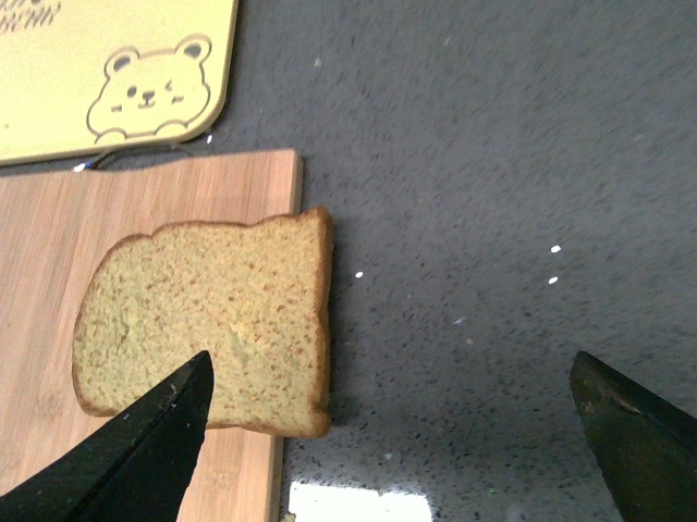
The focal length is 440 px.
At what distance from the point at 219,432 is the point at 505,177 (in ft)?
0.686

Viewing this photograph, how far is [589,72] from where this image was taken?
26.1 centimetres

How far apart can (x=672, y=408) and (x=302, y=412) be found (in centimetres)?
15.0

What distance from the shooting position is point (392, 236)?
251 millimetres

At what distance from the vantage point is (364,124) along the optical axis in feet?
0.925

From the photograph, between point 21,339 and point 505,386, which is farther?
point 21,339

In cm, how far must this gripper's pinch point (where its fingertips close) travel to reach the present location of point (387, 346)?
13.3

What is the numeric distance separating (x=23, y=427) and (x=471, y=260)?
10.70 inches

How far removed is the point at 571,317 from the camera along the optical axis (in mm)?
217

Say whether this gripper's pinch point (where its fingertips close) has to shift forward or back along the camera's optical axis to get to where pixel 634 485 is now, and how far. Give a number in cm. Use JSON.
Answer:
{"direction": "back", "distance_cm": 1.9}

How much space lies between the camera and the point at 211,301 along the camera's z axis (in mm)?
229

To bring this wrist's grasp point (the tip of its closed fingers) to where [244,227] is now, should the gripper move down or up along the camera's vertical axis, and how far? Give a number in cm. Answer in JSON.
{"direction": "up", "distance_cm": 4.4}

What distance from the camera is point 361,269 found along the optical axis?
24.9 cm

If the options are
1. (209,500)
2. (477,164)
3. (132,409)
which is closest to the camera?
(132,409)

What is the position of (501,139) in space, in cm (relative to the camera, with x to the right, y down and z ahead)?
(9.1, -7.6, 25.8)

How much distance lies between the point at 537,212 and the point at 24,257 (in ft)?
1.070

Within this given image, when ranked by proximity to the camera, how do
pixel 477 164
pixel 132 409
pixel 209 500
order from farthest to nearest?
pixel 477 164 > pixel 209 500 > pixel 132 409

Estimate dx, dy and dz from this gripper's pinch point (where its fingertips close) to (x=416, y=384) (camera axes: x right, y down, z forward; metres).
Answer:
(0.027, 0.038, 0.121)

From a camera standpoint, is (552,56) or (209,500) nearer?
(209,500)

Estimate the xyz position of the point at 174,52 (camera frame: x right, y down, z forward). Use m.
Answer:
(-0.137, -0.168, 0.338)

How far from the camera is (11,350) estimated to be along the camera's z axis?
267mm

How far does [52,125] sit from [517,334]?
14.71 inches

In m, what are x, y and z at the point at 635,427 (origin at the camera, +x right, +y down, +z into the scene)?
(0.054, 0.030, 0.081)

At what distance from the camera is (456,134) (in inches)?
10.44

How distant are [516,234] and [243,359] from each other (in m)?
0.159

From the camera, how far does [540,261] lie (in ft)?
0.751

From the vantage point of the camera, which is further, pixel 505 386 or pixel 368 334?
pixel 368 334
